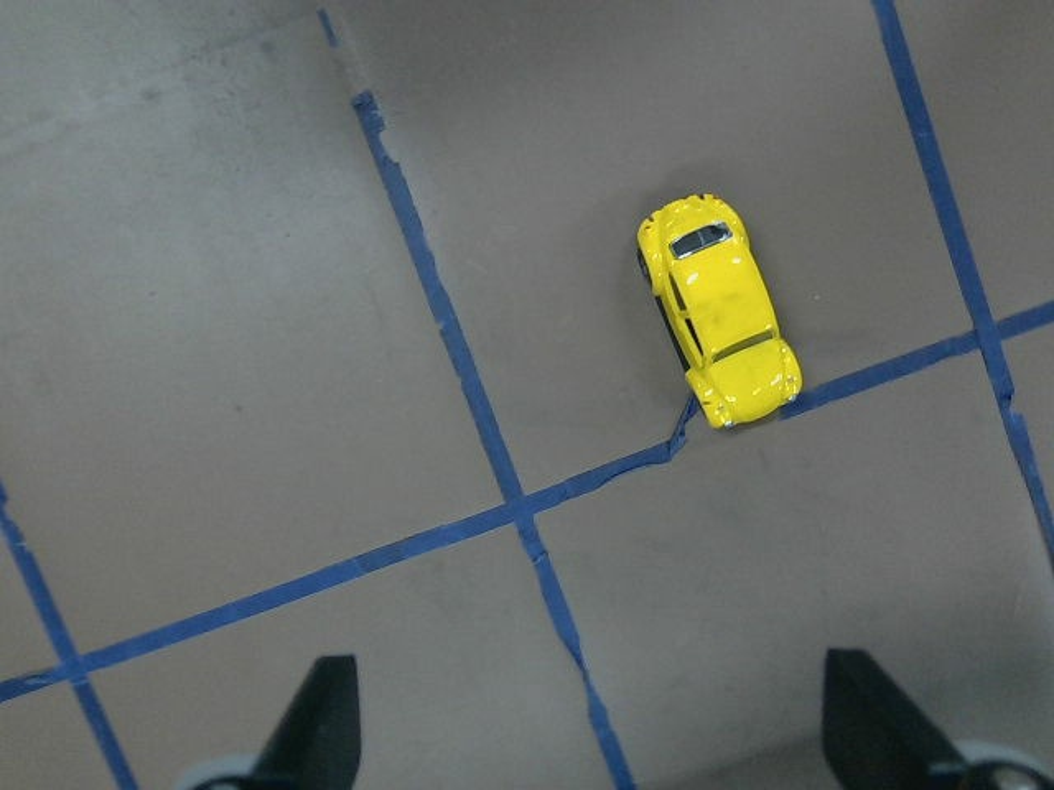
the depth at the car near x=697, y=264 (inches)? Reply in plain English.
Measured from the camera, the car near x=697, y=264 is 12.9 in away.
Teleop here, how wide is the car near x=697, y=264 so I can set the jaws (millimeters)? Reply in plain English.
To grasp the car near x=697, y=264, the gripper must open about 48 mm.
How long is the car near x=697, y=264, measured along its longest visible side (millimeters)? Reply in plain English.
From one end to the other, the car near x=697, y=264 is roughly 106 mm.
